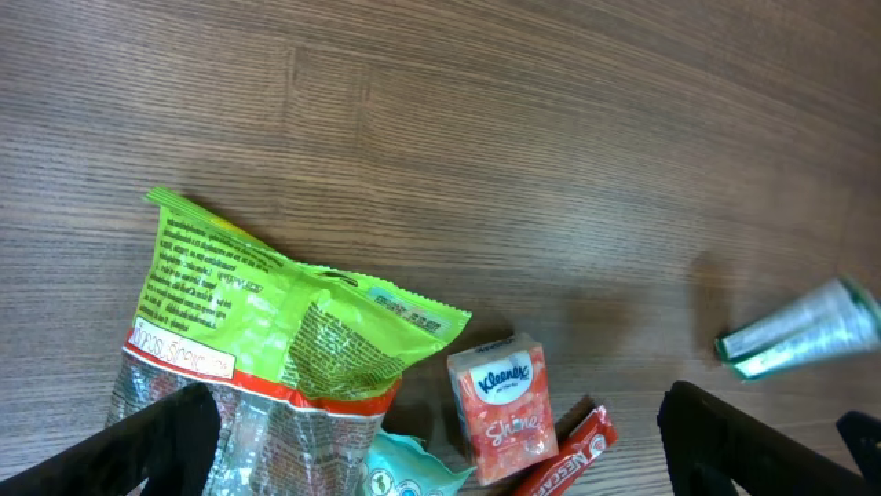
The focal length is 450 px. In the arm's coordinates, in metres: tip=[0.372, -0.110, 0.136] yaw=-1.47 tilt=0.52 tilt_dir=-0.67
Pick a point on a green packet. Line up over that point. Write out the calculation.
Green packet: at (298, 331)
Where the gripper would land: (348, 304)
Error right in the image ≈ -0.021 m
Error up in the image ≈ -0.009 m
Image right, in the arm's axes = (cos(yaw), sin(yaw)) = (cos(-1.47), sin(-1.47)) = (0.101, -0.995)
Image up, in the arm's axes = (-sin(yaw), cos(yaw)) = (0.995, 0.101)
Move = error right × image right + error up × image up = -0.021 × (0.101, -0.995) + (-0.009) × (0.995, 0.101) = (-0.011, 0.020) m
Target = tip + move = (0.372, -0.110) + (-0.011, 0.020) = (0.361, -0.090) m
Distance to move = √((-0.011)² + 0.020²) = 0.023 m
Lined up before the move (within 0.02 m)? 0.023 ≥ 0.02, so no
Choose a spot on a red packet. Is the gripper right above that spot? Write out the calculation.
Red packet: at (497, 371)
Where the gripper would land: (348, 304)
Error right in the image ≈ 0.083 m
Error up in the image ≈ -0.046 m
Image right, in the arm's axes = (cos(yaw), sin(yaw)) = (cos(-1.47), sin(-1.47)) = (0.101, -0.995)
Image up, in the arm's axes = (-sin(yaw), cos(yaw)) = (0.995, 0.101)
Move = error right × image right + error up × image up = 0.083 × (0.101, -0.995) + (-0.046) × (0.995, 0.101) = (-0.037, -0.087) m
Target = tip + move = (0.372, -0.110) + (-0.037, -0.087) = (0.335, -0.197) m
Distance to move = √((-0.037)² + (-0.087)²) = 0.095 m
Lined up (within 0.02 m)? 0.095 ≥ 0.02, so no
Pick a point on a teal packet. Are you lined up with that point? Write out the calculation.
Teal packet: at (405, 473)
Where the gripper would land: (348, 304)
Error right in the image ≈ 0.032 m
Error up in the image ≈ -0.095 m
Image right, in the arm's axes = (cos(yaw), sin(yaw)) = (cos(-1.47), sin(-1.47)) = (0.101, -0.995)
Image up, in the arm's axes = (-sin(yaw), cos(yaw)) = (0.995, 0.101)
Move = error right × image right + error up × image up = 0.032 × (0.101, -0.995) + (-0.095) × (0.995, 0.101) = (-0.091, -0.041) m
Target = tip + move = (0.372, -0.110) + (-0.091, -0.041) = (0.281, -0.151) m
Distance to move = √((-0.091)² + (-0.041)²) = 0.100 m
Lined up (within 0.02 m)? 0.100 ≥ 0.02, so no
